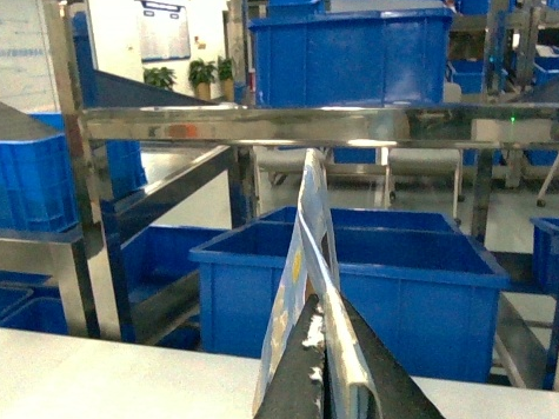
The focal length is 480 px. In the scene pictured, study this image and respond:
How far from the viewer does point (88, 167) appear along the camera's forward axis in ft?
2.237

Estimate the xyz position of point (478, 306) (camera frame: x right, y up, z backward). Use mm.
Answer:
(276, -135, -658)

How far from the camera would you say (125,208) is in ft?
2.927

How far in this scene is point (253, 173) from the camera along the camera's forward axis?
140.6 cm

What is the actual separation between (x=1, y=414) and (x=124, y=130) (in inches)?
15.71

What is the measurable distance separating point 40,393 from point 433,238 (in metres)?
0.766

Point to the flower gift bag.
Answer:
[308,266]

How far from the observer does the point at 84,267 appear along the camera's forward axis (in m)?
0.764

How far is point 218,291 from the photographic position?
76.7cm

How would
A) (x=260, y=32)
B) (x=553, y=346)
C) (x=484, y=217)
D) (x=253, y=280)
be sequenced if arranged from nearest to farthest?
1. (x=553, y=346)
2. (x=253, y=280)
3. (x=260, y=32)
4. (x=484, y=217)

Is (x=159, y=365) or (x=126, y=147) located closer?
(x=159, y=365)

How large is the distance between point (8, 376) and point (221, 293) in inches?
12.67

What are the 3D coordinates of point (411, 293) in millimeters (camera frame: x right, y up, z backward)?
(188, -120, -678)

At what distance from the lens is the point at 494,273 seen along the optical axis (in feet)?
2.177

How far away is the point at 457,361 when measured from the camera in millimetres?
680

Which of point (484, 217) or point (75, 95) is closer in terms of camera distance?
point (75, 95)

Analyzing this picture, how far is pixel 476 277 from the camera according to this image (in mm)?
643

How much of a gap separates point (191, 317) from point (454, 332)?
0.574 m
